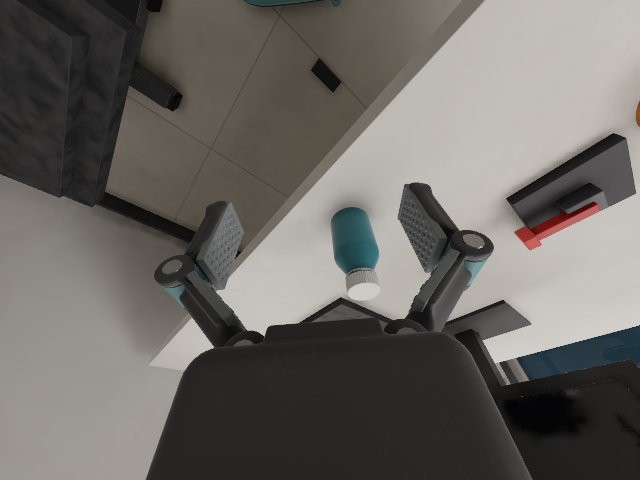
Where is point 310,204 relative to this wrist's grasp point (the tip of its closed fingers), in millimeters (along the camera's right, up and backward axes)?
(-15, 42, -255)

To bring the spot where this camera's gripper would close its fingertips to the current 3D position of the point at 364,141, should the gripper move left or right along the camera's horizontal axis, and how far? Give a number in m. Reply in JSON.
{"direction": "right", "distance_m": 0.063}

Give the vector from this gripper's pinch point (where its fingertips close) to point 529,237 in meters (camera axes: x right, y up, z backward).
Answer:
(0.362, -0.014, -0.255)

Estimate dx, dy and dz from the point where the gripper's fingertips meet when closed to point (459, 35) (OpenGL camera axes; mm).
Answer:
(150, 200, -107)

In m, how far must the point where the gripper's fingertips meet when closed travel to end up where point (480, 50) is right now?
0.288

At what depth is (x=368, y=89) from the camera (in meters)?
0.951

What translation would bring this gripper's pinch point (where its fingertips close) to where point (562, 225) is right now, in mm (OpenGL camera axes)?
(403, 5, -241)

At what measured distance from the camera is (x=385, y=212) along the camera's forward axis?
409mm

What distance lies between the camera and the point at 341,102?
981 mm

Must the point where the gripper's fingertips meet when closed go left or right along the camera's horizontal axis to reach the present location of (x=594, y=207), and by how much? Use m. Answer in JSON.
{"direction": "right", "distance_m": 0.426}

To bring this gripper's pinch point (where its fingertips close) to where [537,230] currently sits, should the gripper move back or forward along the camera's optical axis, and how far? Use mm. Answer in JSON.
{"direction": "forward", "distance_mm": 257}

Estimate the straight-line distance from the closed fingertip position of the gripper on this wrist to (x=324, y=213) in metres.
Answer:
0.272

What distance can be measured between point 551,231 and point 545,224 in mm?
15

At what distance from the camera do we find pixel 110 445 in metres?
0.828

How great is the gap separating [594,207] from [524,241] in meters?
0.098

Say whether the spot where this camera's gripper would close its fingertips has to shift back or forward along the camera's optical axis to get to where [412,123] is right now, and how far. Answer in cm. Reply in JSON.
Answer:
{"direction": "forward", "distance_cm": 16.9}

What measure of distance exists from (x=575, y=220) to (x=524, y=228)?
64 millimetres

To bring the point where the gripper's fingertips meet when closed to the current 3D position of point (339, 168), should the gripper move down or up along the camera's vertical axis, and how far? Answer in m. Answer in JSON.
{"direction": "up", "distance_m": 0.090}

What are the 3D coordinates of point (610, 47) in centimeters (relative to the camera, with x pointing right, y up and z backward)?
(32.7, 21.7, -25.5)

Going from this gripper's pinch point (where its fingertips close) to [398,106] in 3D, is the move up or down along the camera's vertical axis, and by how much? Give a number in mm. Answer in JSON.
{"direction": "up", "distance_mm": 151}
